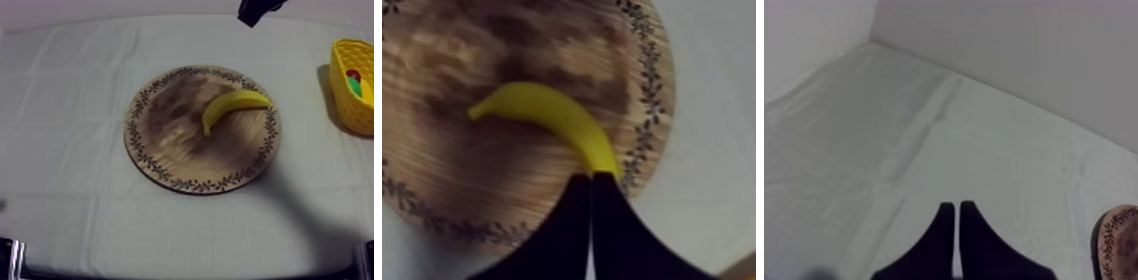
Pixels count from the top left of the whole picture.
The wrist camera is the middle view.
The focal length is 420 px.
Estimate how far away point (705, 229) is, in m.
0.404
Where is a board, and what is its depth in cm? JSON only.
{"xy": [439, 70], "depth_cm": 34.7}
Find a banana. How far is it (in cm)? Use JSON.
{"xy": [551, 115], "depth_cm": 33.8}
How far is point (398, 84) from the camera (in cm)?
33.6
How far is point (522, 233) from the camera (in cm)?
35.1
